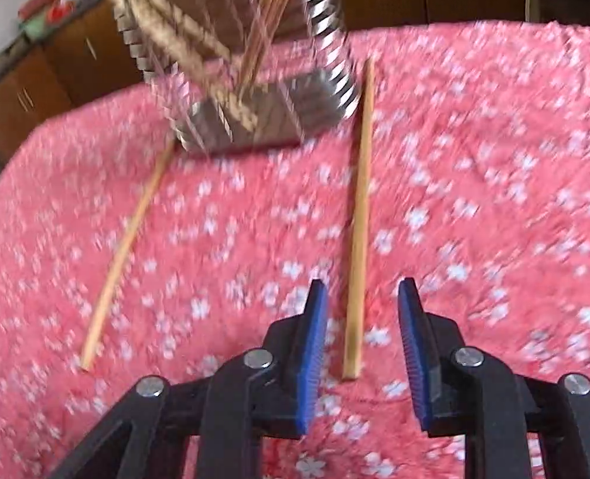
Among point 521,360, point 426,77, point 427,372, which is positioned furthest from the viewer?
point 426,77

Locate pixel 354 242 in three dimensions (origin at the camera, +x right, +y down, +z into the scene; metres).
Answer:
(0.029, 0.001, 0.177)

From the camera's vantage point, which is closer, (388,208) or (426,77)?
(388,208)

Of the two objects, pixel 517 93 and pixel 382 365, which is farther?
pixel 517 93

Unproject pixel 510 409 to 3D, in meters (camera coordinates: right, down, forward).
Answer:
(0.041, 0.036, 0.057)

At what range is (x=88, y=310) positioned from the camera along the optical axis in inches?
8.33

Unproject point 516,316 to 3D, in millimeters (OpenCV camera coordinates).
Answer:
(92, 35, 130)

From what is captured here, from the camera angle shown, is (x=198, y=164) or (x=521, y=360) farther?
(x=198, y=164)

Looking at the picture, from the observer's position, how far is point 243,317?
175 millimetres

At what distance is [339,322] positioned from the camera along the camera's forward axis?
0.158 meters

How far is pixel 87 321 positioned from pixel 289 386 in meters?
0.190

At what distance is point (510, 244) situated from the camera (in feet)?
0.492

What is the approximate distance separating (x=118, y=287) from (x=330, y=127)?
0.588 feet

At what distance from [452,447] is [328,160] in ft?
0.574

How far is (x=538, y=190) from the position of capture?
0.528ft

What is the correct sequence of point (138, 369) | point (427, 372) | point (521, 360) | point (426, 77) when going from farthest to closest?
point (426, 77)
point (138, 369)
point (521, 360)
point (427, 372)

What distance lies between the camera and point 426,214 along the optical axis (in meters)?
0.177

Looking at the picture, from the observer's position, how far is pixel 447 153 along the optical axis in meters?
0.197

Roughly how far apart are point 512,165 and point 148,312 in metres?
0.227

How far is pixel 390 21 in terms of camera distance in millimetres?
1175

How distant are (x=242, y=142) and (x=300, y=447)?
0.196 meters

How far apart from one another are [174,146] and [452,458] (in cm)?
28.9

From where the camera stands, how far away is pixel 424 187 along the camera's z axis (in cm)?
18.7
